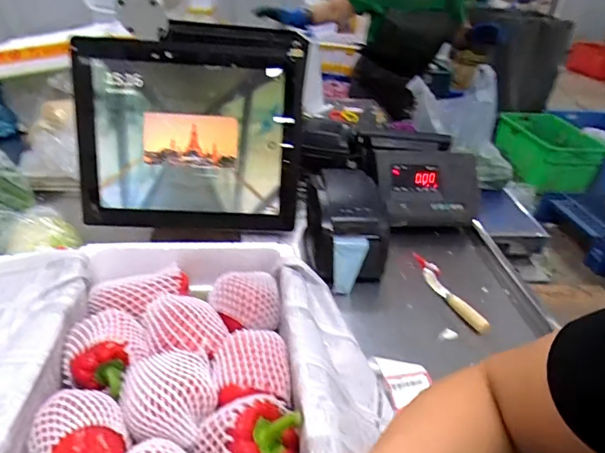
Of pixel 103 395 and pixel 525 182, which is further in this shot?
pixel 525 182

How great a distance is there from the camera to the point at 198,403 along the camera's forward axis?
0.431 m

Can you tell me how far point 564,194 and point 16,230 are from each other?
2679mm

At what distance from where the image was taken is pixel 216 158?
0.872m

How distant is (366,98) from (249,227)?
3.320ft

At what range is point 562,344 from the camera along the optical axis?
0.970ft

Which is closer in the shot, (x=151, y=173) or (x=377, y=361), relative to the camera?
(x=377, y=361)

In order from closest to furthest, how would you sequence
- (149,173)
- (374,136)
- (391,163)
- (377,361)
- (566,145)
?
(377,361), (149,173), (391,163), (374,136), (566,145)

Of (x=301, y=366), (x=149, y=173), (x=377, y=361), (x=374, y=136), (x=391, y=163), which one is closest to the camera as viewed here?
(x=301, y=366)

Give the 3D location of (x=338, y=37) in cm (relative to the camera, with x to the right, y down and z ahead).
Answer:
(19.9, -104.0, 248.8)

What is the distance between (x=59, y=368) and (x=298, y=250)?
0.612 metres

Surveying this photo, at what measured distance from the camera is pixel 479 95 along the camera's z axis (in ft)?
5.163

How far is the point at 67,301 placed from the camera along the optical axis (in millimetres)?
514

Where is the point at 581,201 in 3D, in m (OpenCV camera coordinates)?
(1.522, -0.137, 2.472)

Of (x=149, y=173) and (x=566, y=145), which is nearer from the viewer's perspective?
(x=149, y=173)

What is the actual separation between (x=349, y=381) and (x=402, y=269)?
44.5 centimetres

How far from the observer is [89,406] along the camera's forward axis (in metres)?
0.425

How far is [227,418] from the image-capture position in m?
0.405

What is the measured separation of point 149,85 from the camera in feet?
2.693

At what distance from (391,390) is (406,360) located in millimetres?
63

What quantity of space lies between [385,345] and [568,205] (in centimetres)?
221.6

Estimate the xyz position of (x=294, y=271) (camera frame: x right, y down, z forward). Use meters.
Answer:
(-0.010, 0.060, 0.597)

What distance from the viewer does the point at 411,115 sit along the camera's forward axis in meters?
1.861
